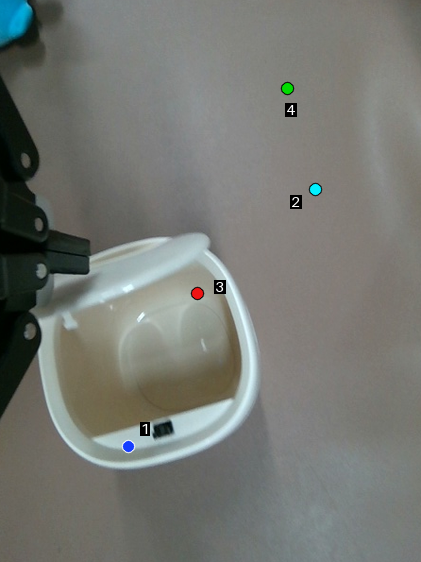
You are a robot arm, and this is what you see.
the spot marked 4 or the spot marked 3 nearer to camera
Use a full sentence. Of the spot marked 4 and the spot marked 3, the one in front from the camera's view is the spot marked 3.
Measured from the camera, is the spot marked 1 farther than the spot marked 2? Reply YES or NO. NO
